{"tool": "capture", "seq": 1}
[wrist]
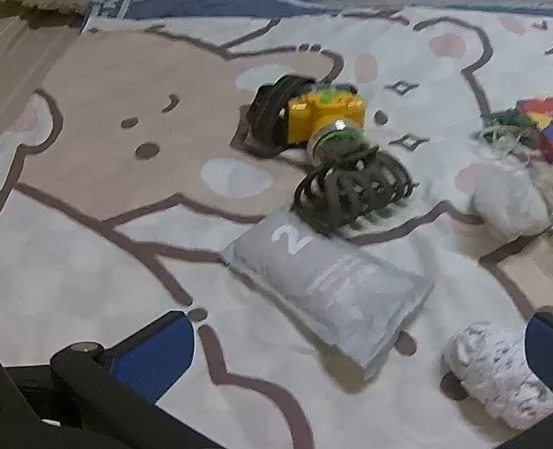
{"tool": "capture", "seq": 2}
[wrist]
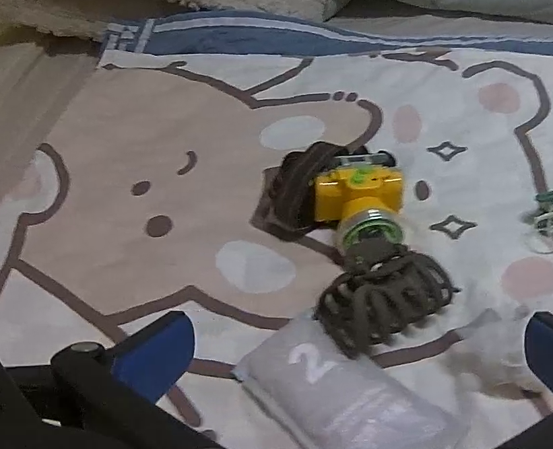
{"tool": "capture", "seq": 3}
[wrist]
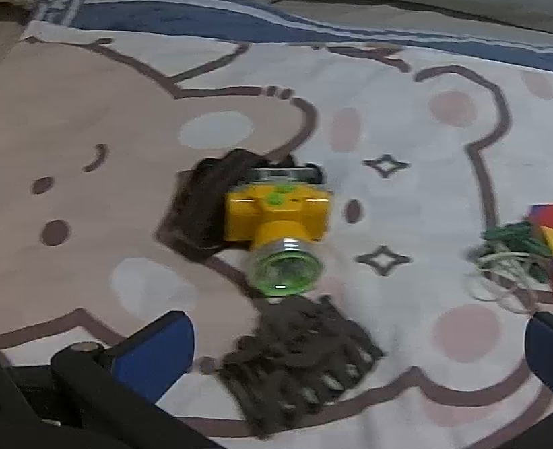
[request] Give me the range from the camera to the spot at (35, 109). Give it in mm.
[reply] The camera is 432 mm from the spot at (35, 109).
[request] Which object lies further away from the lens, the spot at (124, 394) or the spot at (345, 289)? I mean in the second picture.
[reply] The spot at (345, 289).
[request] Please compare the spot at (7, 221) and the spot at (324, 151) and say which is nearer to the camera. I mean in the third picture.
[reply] The spot at (7, 221) sits closer.
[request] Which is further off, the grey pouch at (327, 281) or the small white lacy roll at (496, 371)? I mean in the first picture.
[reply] The grey pouch, by depth.
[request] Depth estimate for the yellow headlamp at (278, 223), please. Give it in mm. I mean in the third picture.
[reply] Estimated at 331 mm.
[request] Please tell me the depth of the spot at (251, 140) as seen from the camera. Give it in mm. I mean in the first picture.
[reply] Looks like 475 mm.
